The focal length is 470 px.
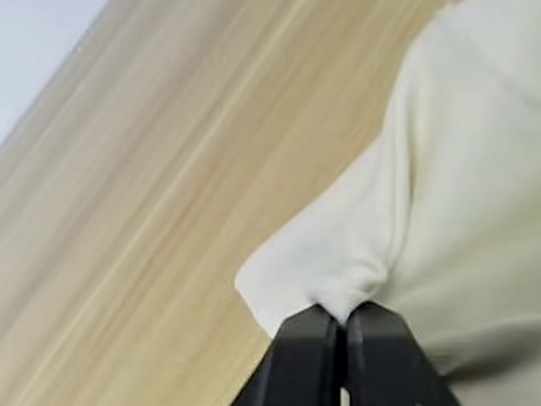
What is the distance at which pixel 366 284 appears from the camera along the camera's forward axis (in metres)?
0.086

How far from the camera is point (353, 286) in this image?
8.5 cm

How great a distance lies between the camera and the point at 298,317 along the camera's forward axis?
3.33 inches

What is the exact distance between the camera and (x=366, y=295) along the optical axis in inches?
3.30

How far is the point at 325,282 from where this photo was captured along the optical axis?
8.8 centimetres

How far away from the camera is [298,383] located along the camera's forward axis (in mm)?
66
